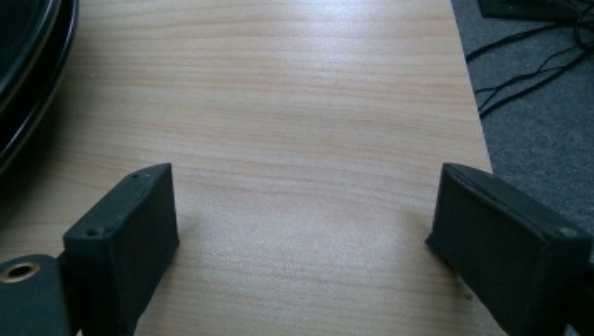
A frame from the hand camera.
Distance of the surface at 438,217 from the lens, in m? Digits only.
0.089
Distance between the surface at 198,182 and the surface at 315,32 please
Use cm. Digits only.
8.0
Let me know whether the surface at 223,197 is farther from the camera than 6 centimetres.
Yes
